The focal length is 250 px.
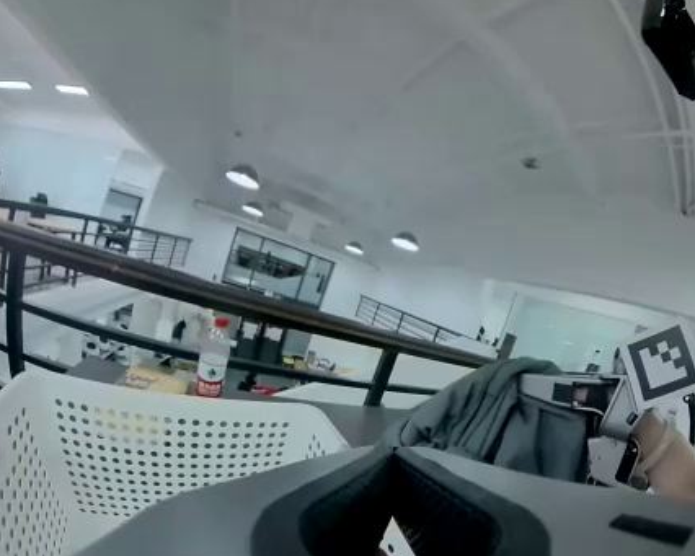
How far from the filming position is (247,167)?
3.69 metres

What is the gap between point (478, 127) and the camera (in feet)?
9.01

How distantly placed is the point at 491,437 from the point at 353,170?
5054 millimetres

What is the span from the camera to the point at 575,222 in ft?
9.53

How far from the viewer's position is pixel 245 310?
73.6cm

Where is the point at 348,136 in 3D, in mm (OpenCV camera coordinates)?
(-39, -2297, 3868)

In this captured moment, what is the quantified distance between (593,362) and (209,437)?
12.117 feet

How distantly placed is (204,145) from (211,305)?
518.9cm

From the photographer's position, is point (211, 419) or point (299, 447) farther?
point (299, 447)

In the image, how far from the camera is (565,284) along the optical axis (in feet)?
9.01

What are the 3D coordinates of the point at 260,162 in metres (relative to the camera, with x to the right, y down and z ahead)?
(-1.869, -2.475, 5.156)

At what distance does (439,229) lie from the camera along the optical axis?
531.6 centimetres

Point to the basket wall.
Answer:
(111, 468)

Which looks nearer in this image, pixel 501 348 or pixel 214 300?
pixel 214 300

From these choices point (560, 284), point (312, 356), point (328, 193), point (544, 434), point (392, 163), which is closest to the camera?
point (544, 434)

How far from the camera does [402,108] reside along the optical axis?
300.5 centimetres

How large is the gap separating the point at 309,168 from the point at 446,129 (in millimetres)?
2893

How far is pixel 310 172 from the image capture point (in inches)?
203.85
